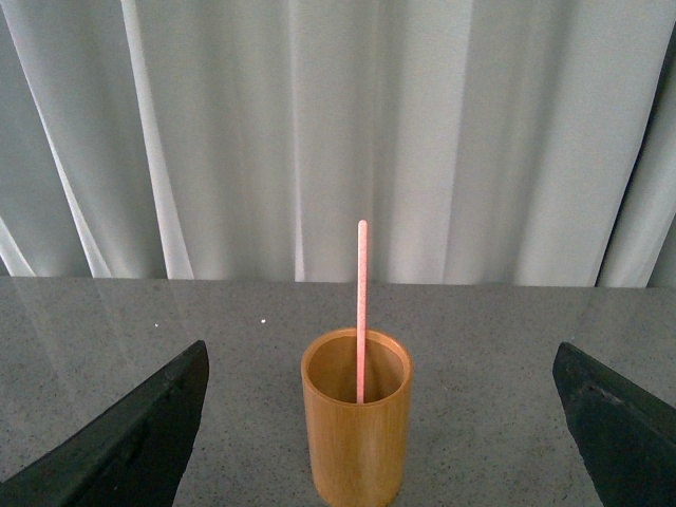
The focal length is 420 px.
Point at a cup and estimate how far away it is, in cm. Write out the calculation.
Position in the image: (357, 440)
Opposite edges: (306, 417), (408, 417)
Size in the image = 408 − 306 = 102 px
Real size ≈ 7.5 cm
Distance = focal length × real size / size in the image = 420 × 7.5 / 102 = 30.9 cm
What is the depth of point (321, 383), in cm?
34.0
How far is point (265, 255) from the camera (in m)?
0.678
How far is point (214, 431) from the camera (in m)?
0.418
